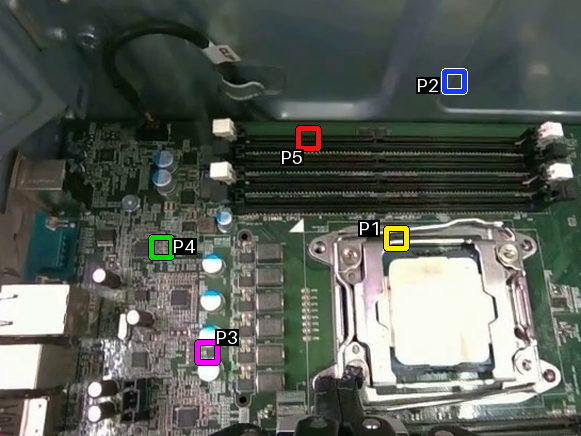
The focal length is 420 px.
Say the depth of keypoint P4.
about 184 mm

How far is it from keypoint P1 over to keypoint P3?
about 93 mm

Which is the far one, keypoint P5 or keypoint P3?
keypoint P5

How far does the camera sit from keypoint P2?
about 180 mm

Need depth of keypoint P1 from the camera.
about 185 mm

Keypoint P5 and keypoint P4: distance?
about 83 mm

